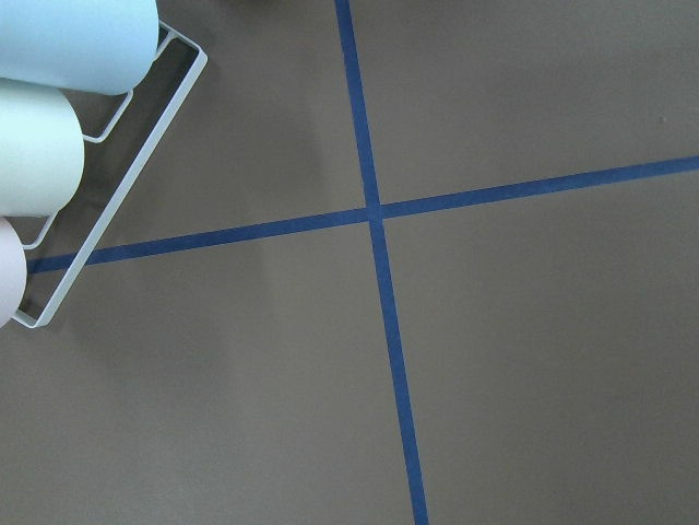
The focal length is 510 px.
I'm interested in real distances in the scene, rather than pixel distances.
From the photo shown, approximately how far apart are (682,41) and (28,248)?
46.6 centimetres

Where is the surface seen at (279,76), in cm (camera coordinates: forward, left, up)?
(35.1, 4.9, 13.1)

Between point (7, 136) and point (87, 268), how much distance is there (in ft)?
0.452

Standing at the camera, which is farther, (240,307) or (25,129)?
(240,307)

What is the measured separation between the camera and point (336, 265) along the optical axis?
354mm

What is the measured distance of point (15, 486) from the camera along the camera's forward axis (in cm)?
36.3

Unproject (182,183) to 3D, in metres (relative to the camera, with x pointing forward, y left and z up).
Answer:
(0.355, 0.116, 0.057)

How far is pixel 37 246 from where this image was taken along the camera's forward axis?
357mm

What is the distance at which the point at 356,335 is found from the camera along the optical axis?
355 millimetres

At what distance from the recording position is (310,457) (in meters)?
0.357

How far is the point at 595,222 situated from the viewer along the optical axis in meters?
0.349

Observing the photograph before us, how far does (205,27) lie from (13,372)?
0.913 feet

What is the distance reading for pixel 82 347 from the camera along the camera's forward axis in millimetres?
359

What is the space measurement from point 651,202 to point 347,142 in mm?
213

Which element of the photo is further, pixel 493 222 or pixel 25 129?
pixel 493 222

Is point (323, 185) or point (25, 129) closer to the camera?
point (25, 129)

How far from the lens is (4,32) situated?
0.215m

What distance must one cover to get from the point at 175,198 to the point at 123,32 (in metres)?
0.126

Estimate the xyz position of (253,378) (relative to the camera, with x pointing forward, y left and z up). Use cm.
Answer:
(35.7, 6.7, -8.0)

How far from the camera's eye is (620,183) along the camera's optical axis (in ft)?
1.142

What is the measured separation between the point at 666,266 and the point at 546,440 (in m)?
0.146
